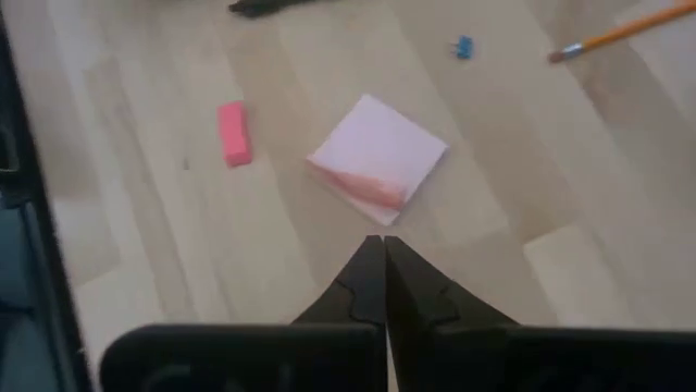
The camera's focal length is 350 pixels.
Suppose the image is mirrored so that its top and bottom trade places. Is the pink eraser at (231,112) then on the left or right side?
left

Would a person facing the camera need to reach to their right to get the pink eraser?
yes

